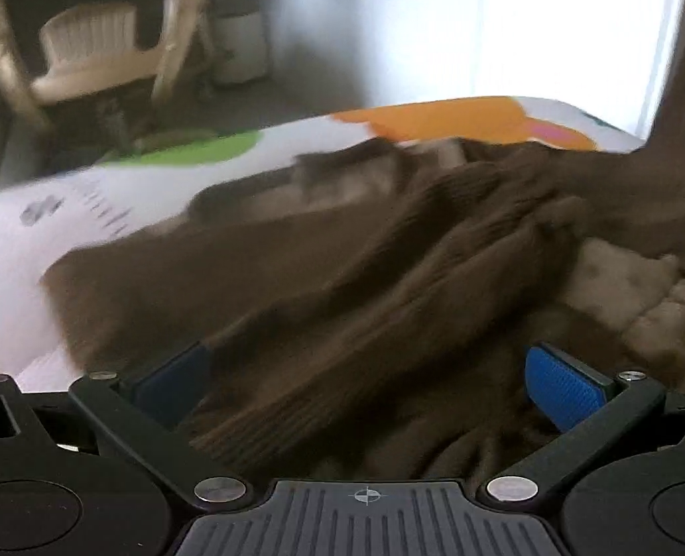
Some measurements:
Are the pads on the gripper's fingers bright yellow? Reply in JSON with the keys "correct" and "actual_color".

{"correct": false, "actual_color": "blue"}

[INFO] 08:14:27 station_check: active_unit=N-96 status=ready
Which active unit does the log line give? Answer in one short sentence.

The active unit is N-96.

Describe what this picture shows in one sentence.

A robot gripper is held over a rumpled brown garment lying on a white surface with colourful printed shapes, with a plastic chair in the background.

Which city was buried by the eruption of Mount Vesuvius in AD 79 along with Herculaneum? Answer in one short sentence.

Pompeii was buried by that eruption.

What's the range from the camera to the brown ribbed sweater located at x=377, y=265? Tell me briefly.

9.1 inches.

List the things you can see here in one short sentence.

I can see a brown knitted garment, a white printed cloth under it, a plastic chair and a black and grey gripper.

